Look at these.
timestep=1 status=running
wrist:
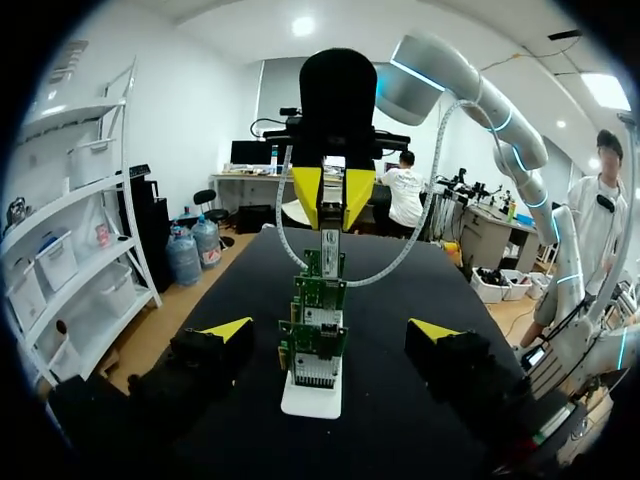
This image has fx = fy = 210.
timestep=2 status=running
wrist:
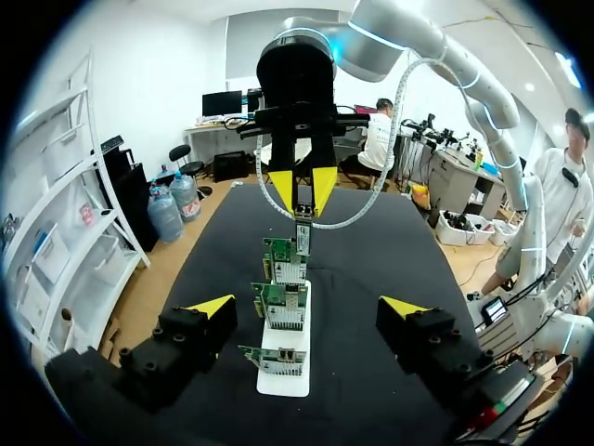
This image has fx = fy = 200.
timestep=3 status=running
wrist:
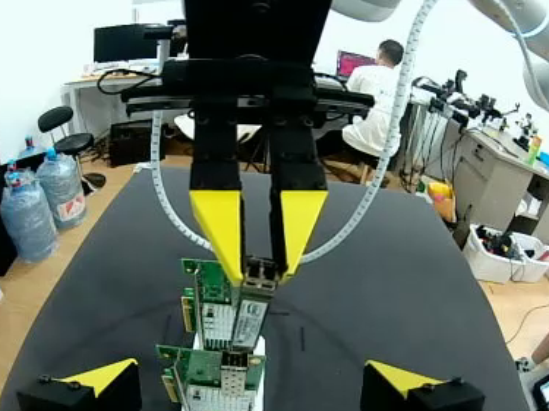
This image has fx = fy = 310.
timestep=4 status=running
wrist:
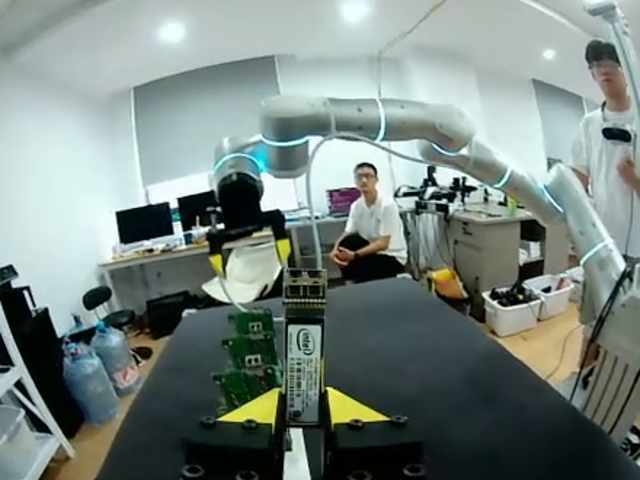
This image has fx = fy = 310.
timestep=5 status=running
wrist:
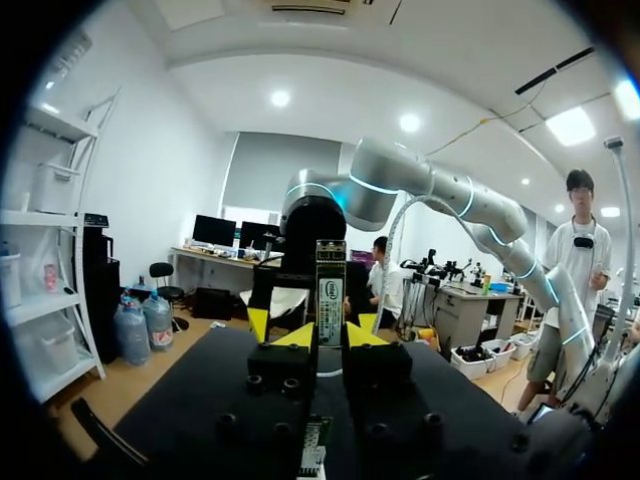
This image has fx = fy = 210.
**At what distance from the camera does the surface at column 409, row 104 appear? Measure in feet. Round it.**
approximately 5 feet

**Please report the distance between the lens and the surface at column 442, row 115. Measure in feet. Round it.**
approximately 5 feet

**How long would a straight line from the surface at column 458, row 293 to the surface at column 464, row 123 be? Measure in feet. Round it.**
approximately 6 feet

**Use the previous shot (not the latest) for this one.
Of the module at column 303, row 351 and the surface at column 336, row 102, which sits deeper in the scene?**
the surface at column 336, row 102

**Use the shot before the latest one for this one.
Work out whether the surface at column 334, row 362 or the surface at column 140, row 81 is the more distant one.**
the surface at column 140, row 81

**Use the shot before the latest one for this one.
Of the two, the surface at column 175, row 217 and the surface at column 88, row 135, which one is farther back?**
the surface at column 175, row 217

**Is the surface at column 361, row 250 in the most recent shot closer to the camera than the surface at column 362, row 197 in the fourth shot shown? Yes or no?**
no

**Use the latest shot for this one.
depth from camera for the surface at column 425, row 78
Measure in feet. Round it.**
approximately 4 feet

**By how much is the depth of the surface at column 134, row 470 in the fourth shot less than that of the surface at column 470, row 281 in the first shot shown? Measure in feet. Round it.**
5 feet

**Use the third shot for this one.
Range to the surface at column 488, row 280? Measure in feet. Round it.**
approximately 5 feet

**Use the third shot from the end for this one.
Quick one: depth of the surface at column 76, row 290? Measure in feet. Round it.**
approximately 1 foot

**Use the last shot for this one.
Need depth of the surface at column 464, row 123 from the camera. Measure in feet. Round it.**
approximately 5 feet

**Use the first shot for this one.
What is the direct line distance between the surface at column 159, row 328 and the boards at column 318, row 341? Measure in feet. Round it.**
approximately 5 feet

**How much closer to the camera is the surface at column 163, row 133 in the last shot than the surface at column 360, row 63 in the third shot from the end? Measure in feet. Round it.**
3 feet

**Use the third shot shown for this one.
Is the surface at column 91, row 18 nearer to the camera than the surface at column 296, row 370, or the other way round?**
the surface at column 296, row 370

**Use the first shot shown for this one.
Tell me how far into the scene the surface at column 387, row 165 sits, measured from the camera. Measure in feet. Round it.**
approximately 9 feet

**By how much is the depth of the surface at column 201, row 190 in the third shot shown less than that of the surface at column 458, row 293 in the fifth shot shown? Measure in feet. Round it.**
5 feet

